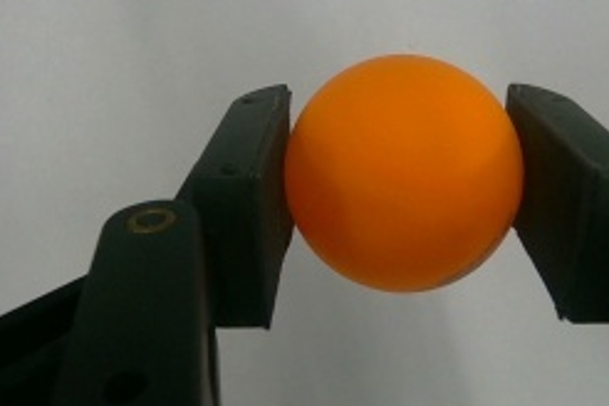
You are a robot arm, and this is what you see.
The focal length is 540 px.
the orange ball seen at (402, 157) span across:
4.1 cm
